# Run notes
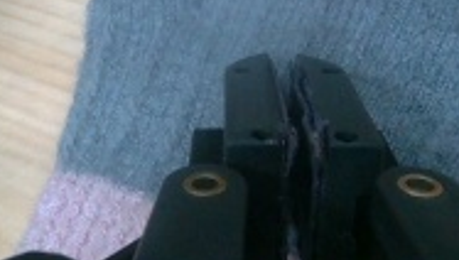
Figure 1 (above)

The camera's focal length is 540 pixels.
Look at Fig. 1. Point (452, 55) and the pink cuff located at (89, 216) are 3.7 inches apart.
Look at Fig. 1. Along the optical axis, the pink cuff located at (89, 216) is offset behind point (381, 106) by 1.6 inches.
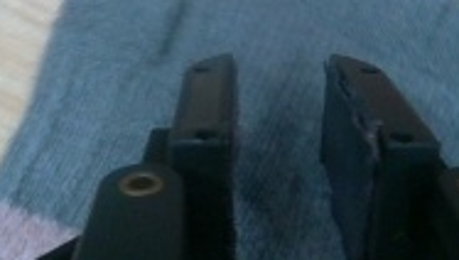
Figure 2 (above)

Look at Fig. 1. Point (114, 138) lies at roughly 4.3 inches from the camera.
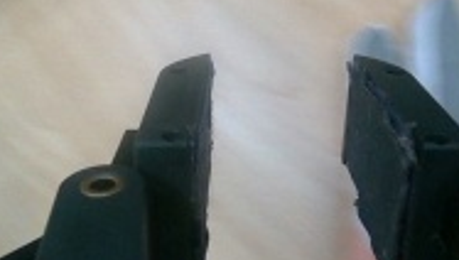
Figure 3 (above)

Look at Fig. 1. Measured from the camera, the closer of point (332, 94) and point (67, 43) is point (332, 94).
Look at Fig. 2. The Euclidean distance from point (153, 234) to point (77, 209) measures 3.0 inches.
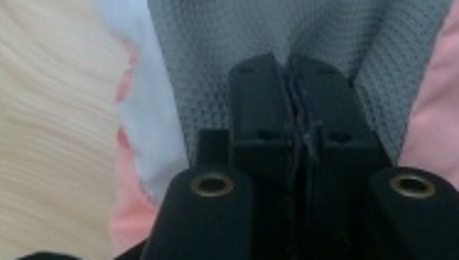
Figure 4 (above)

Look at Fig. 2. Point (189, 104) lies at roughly 3.4 inches from the camera.
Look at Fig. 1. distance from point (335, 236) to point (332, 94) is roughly 0.8 inches
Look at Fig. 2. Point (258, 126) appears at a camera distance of 4.8 inches.
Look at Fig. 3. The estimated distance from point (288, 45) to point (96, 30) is 3.9 inches.
